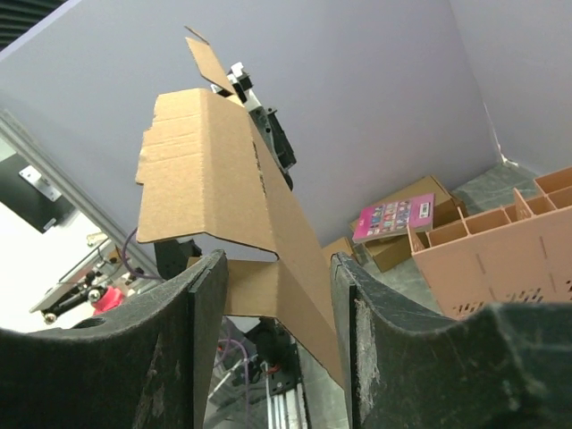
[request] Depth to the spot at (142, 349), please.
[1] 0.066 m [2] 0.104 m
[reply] 1
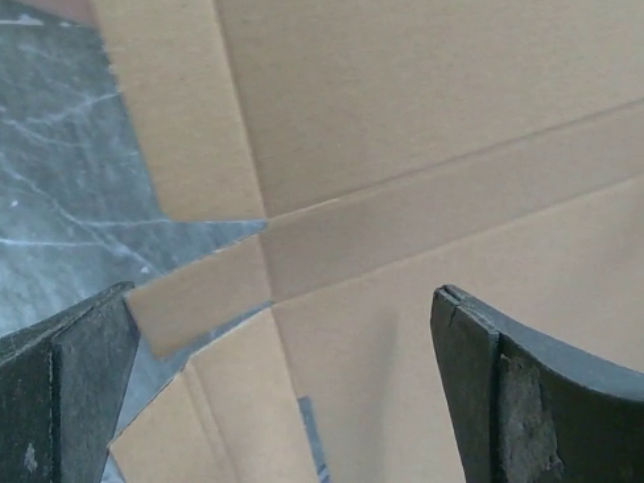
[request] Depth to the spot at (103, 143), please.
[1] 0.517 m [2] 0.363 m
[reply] 1
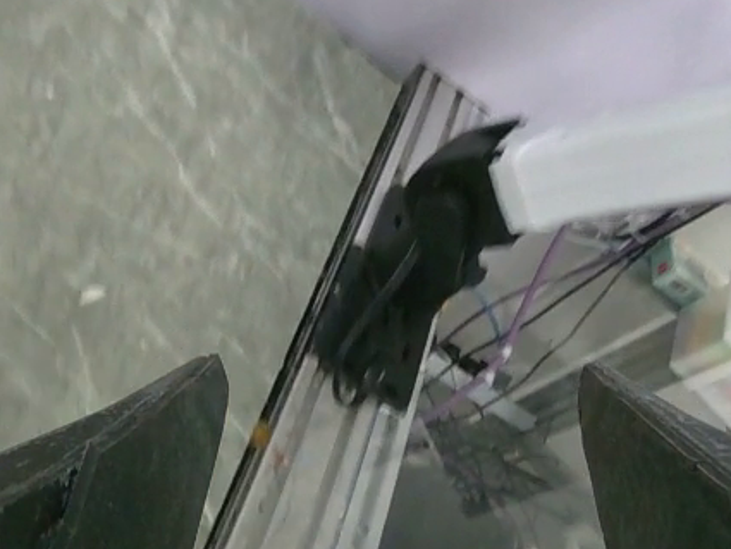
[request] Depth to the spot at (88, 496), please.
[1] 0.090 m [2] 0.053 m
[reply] 1
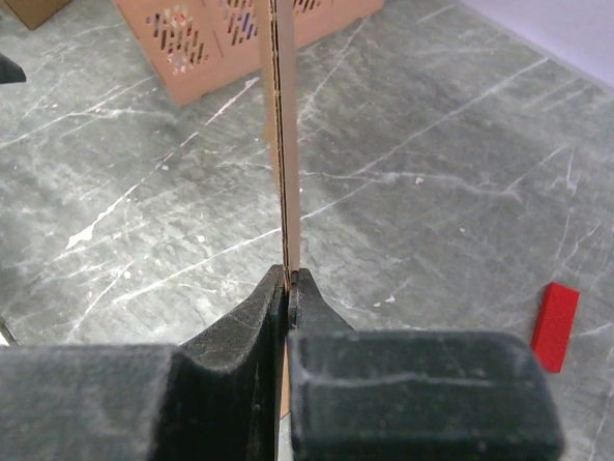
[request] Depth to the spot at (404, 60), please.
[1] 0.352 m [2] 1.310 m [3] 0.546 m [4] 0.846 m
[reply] 3
